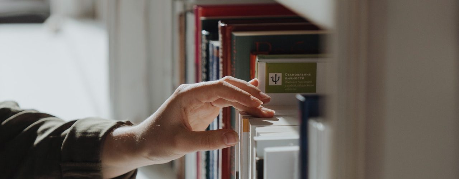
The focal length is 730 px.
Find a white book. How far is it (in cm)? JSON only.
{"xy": [290, 76], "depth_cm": 100.0}
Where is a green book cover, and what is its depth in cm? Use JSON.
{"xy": [271, 46], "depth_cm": 105.5}
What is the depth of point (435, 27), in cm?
60.9
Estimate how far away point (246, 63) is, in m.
1.074
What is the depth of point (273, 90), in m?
1.007
